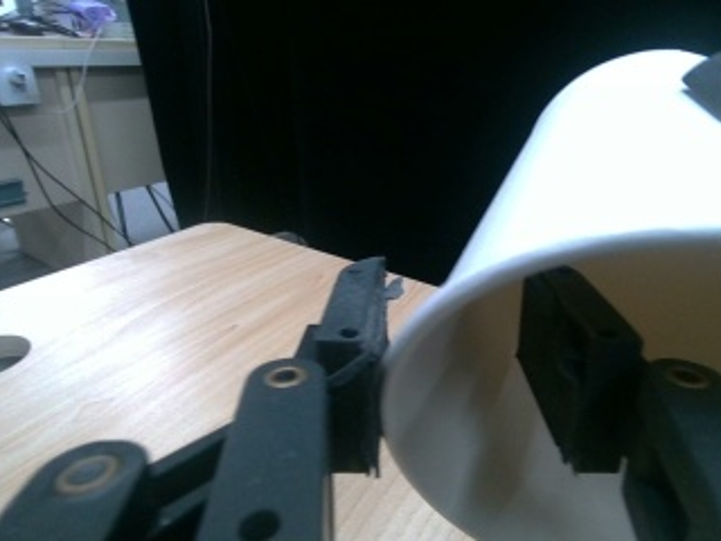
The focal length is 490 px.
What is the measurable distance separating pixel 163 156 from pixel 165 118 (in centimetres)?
10.2

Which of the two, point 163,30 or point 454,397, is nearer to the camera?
point 454,397

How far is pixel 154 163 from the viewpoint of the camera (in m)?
1.563

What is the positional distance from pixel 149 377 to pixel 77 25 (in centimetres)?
156.9

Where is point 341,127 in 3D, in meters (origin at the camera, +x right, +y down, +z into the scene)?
(-0.045, -0.358, 1.231)

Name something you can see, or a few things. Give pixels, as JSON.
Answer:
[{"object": "cup", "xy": [650, 280]}]

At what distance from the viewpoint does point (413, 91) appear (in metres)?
1.064

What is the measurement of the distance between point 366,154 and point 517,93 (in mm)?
414

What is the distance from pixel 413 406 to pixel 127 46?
5.164ft

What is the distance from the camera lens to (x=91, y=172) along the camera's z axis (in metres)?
1.431

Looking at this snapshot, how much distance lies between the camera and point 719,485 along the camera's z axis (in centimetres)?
4.5

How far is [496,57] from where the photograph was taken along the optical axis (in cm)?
92.1

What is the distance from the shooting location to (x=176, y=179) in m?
1.381

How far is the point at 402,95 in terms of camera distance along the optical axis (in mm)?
1086

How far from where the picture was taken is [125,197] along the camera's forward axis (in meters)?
1.637

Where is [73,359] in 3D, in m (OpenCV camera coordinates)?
(-0.177, 0.055, 0.318)

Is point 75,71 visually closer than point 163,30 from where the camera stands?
No

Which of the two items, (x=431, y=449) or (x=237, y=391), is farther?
(x=237, y=391)
